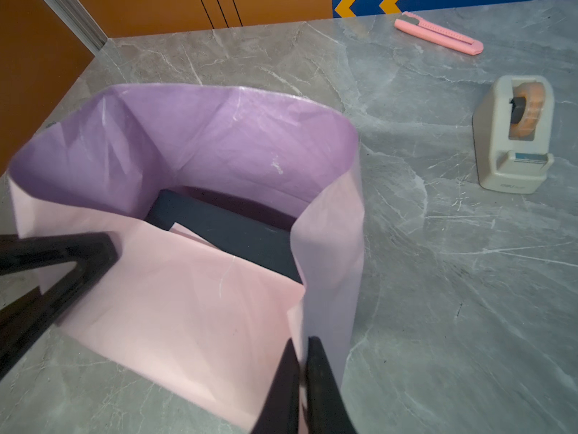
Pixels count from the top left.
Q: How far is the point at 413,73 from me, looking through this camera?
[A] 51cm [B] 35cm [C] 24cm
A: B
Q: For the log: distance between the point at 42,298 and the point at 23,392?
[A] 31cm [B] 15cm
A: A
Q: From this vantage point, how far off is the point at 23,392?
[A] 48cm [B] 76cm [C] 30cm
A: C
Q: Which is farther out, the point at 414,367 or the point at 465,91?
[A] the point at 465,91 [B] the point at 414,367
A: A
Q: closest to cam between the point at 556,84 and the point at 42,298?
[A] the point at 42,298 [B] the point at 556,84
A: A
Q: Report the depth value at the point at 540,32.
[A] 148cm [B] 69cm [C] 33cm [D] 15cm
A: C
